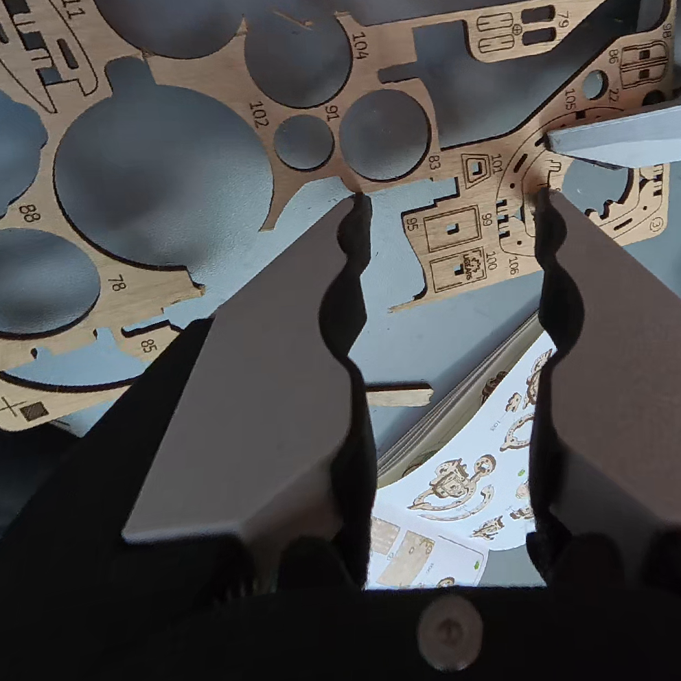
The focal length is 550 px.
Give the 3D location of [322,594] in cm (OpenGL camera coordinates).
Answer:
(-0.1, -2.4, -5.9)

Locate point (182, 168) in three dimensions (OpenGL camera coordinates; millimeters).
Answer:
(-37, 43, -141)

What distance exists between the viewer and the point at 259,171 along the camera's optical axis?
0.148 meters

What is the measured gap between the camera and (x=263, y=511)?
0.072 m

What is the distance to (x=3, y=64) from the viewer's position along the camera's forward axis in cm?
10.9

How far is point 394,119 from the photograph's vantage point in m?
0.149

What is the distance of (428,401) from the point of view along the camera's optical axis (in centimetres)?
23.0

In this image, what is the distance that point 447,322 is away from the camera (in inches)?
8.28

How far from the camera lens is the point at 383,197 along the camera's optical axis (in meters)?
0.164

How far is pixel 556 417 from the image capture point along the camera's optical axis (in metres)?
0.073

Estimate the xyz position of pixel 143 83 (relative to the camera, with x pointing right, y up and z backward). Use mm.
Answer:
(-42, 58, -126)

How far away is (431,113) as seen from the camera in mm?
125
